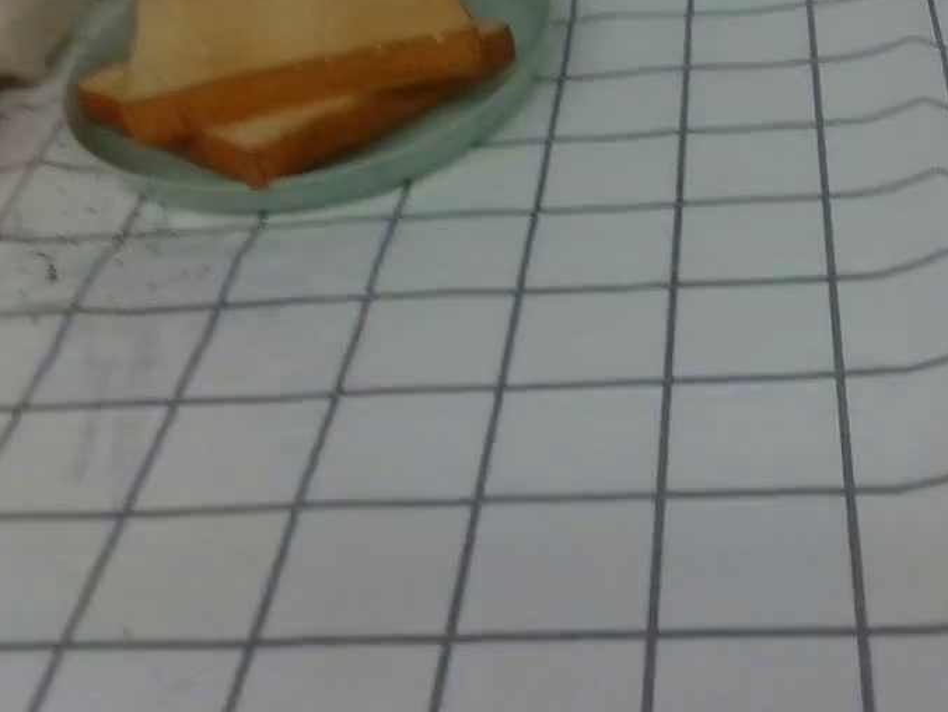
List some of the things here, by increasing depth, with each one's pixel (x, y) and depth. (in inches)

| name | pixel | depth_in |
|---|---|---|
| bread slice | [258, 150] | 16.1 |
| bread slice | [102, 93] | 18.2 |

